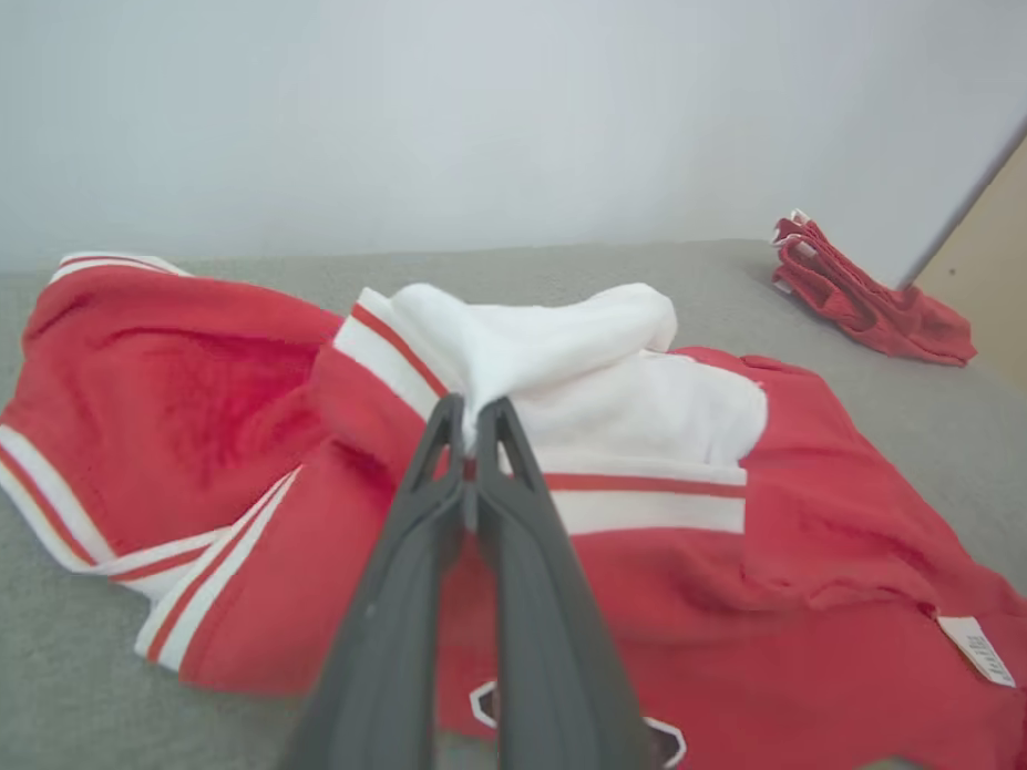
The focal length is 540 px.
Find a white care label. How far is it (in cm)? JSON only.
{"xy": [962, 627], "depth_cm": 22.6}
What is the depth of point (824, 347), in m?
0.414
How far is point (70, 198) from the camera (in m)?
0.412
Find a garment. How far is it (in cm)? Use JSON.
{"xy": [902, 322], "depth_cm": 41.4}
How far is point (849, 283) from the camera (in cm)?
44.0
